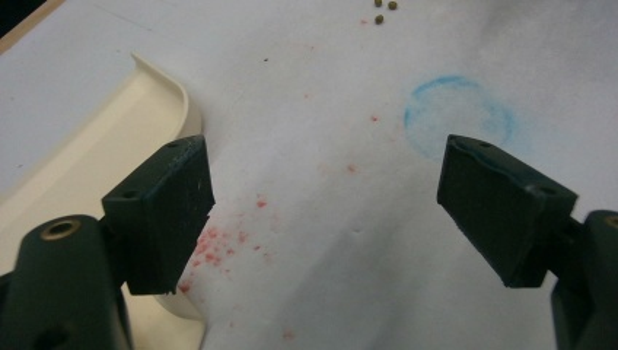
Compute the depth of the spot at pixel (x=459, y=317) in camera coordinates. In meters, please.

0.111 m

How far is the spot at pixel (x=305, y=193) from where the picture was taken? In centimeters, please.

14.9 cm

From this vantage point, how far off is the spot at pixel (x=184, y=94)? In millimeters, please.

172 mm

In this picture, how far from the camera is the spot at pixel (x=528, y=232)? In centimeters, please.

6.7 cm

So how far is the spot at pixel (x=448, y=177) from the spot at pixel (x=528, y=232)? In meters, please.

0.029 m

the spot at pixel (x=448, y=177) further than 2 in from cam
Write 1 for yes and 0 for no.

1

